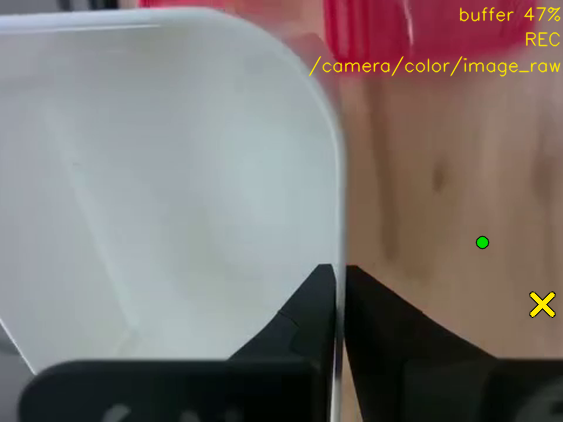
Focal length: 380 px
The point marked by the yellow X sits 26.0 centimeters from the camera.
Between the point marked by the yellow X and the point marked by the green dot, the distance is 6.1 centimeters.
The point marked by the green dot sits 26.9 centimeters from the camera.
